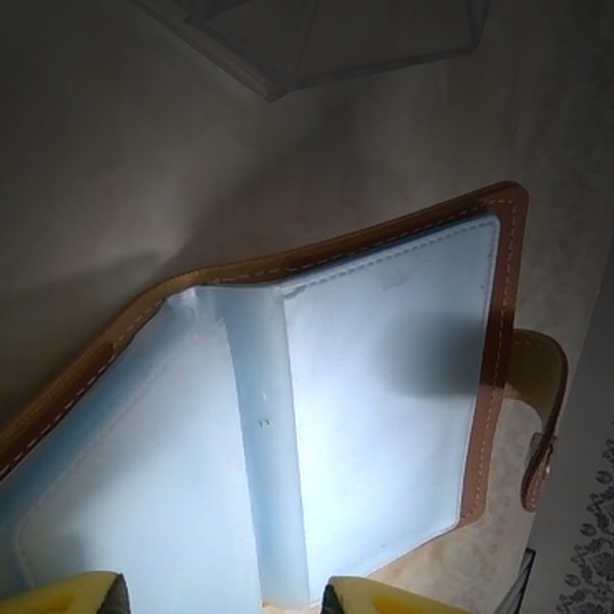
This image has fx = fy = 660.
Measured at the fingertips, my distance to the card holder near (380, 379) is 0.063 m.
